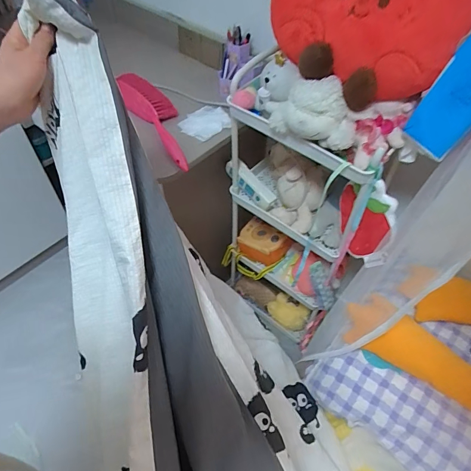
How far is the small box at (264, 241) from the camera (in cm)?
120.2
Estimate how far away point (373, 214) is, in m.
0.776
